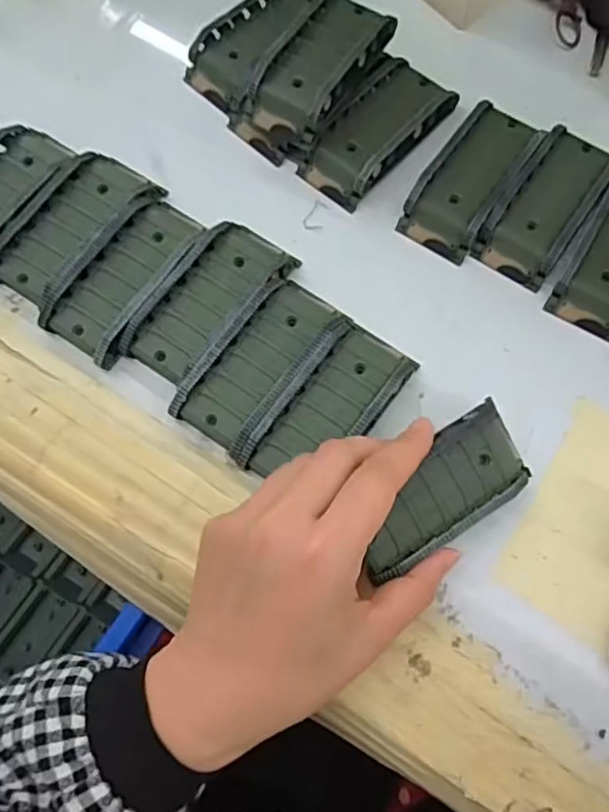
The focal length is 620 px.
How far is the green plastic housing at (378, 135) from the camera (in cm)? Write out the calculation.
Edge pixels: (426, 78), (316, 189)
Real span ≈ 9.0 cm
Span in the image = sqrt((426 - 316)^2 + (189 - 78)^2) = 156 px
Distance from the camera = focal length * real span / span in the image = 620 * 9.0 / 156 = 35.8 cm
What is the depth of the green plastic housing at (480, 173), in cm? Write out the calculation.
Edge pixels: (509, 116), (424, 246)
Real span ≈ 8.8 cm
Span in the image = sqrt((509 - 424)^2 + (246 - 116)^2) = 155 px
Distance from the camera = focal length * real span / span in the image = 620 * 8.8 / 155 = 35.2 cm
